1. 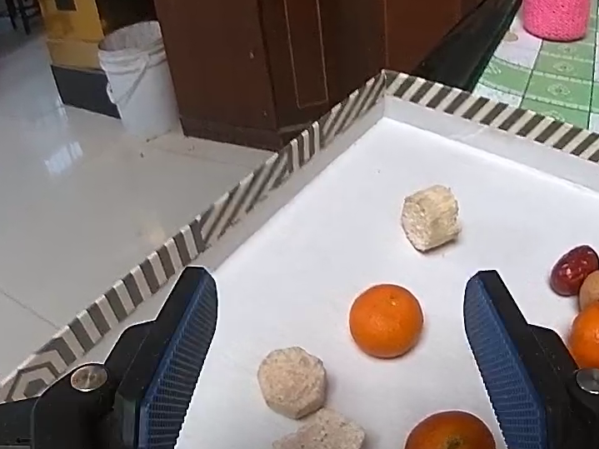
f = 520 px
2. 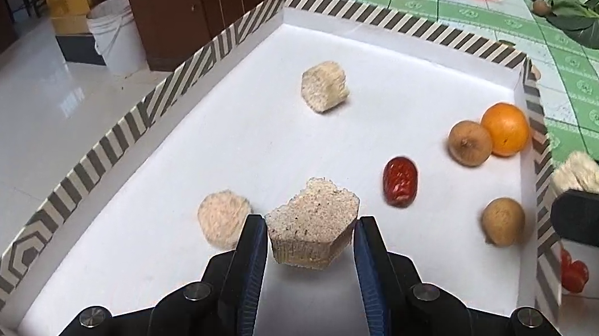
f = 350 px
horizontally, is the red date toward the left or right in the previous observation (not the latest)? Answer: right
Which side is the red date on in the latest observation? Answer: right
